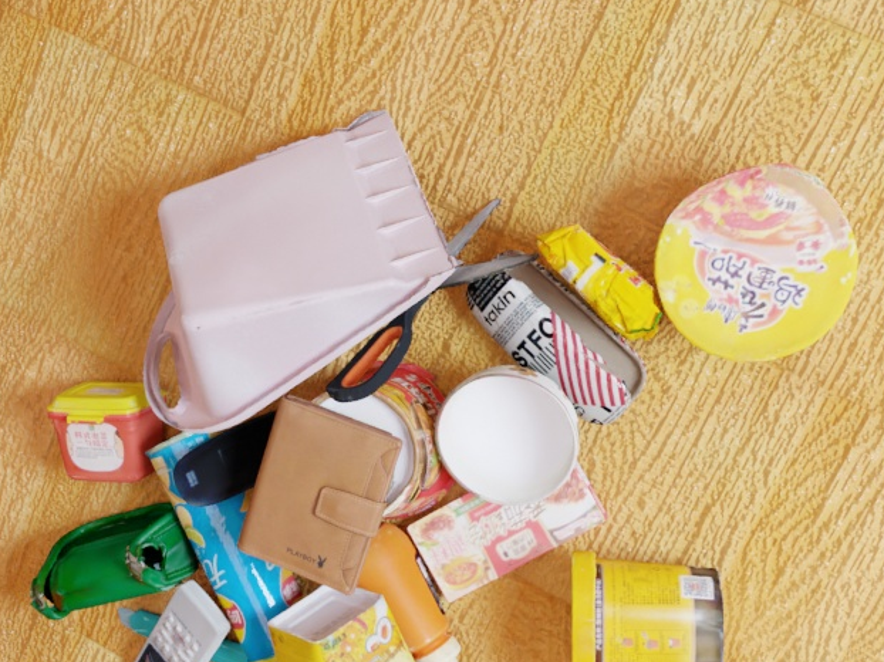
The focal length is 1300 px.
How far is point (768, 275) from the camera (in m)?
0.915
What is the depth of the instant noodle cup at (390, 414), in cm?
107.2
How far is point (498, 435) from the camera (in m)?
1.004
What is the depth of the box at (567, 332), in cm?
105.3
